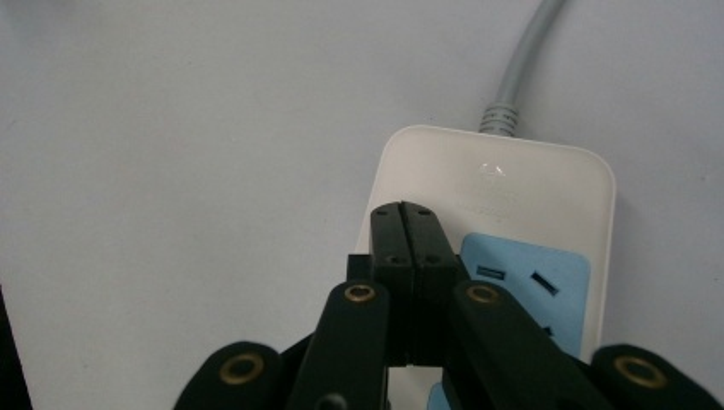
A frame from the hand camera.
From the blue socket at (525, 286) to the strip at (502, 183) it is 3.0 centimetres.
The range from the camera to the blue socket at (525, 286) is 10.1 centimetres.
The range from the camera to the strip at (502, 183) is 11.1 centimetres.
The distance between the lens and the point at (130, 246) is 16.6 centimetres.
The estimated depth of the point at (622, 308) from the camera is 11.9 centimetres.
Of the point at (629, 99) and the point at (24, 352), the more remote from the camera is the point at (24, 352).
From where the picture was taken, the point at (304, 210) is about 15.3 centimetres away.
